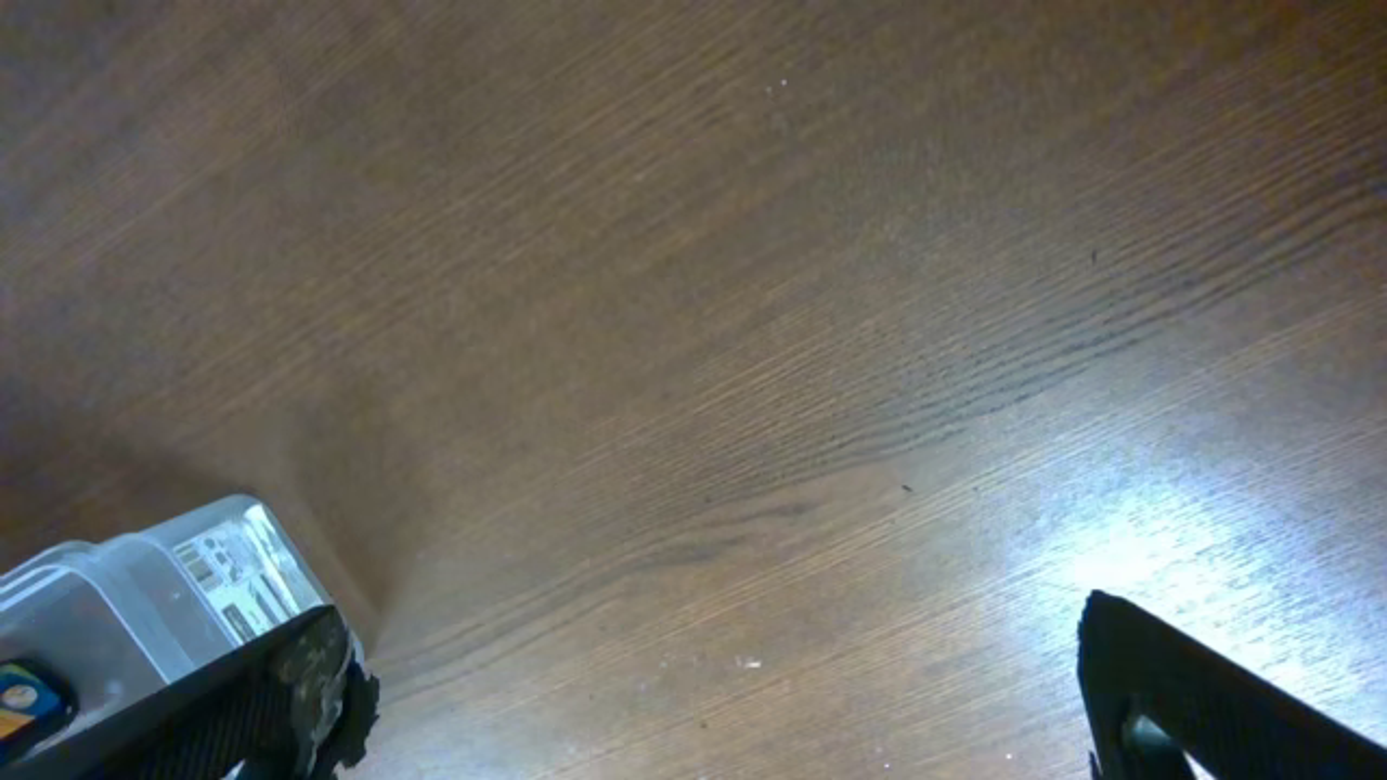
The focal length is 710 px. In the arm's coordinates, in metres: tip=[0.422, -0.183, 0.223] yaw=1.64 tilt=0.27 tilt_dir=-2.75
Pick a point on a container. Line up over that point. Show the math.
Container: pixel (133, 607)
Where the gripper would land: (734, 379)
Offset right in the image ≈ -0.226 m
Offset up in the image ≈ -0.079 m
Image right, in the arm's axes = (cos(yaw), sin(yaw)) = (cos(1.64), sin(1.64)) = (-0.069, 0.998)
Image up, in the arm's axes = (-sin(yaw), cos(yaw)) = (-0.998, -0.069)
Move = offset right * image right + offset up * image up = -0.226 * (-0.069, 0.998) + (-0.079) * (-0.998, -0.069) = (0.094, -0.220) m
Goal = tip + move = (0.422, -0.183) + (0.094, -0.220) = (0.516, -0.403) m
Distance to move = sqrt(0.094^2 + (-0.220)^2) = 0.239 m
Lined up before moving (within 0.02 m)? 0.239 >= 0.02, so no
